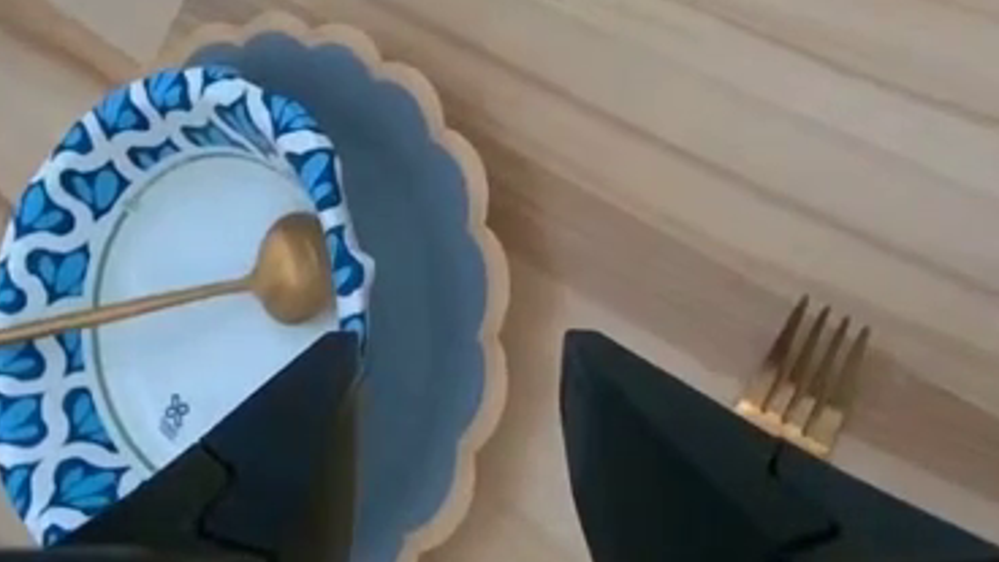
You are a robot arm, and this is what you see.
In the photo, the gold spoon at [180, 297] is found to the left of the gripper.
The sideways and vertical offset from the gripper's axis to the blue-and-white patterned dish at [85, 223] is 5.2 inches to the left and 2.8 inches down.
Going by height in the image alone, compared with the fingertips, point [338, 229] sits higher.
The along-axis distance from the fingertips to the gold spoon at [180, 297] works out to 8.2 inches.
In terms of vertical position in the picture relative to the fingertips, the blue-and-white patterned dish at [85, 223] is further up.
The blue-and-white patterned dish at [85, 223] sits 14.0 inches from the camera.
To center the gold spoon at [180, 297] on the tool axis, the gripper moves 3.5 inches to the left and 3.5 inches down.
